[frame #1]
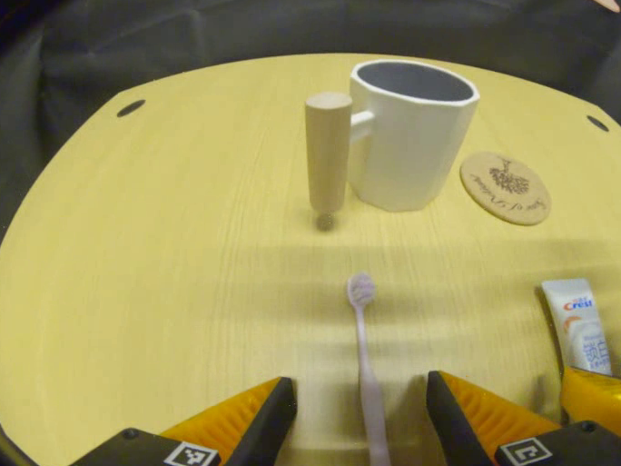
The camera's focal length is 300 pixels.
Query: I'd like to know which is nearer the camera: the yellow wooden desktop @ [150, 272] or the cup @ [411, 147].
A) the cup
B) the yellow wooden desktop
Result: A
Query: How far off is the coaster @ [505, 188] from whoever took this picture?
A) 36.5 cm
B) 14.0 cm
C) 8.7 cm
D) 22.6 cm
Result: D
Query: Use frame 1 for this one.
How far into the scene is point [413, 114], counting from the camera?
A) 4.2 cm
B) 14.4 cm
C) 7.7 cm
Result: B
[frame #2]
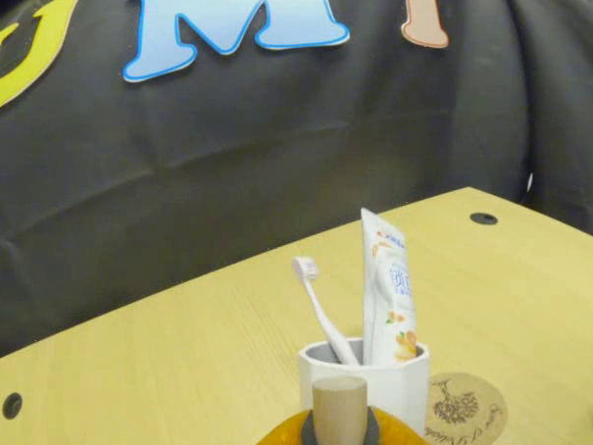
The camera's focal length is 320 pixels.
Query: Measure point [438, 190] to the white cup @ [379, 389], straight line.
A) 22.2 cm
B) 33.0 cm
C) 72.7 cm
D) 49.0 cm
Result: C
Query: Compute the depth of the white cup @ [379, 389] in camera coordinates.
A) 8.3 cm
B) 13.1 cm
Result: B
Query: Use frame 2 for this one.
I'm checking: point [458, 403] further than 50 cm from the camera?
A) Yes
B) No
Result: B
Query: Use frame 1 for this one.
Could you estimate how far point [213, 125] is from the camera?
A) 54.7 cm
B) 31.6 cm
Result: B
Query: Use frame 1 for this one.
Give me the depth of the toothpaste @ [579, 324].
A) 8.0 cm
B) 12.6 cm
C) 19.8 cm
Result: B
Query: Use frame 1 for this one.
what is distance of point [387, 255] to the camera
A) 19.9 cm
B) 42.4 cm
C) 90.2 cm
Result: A
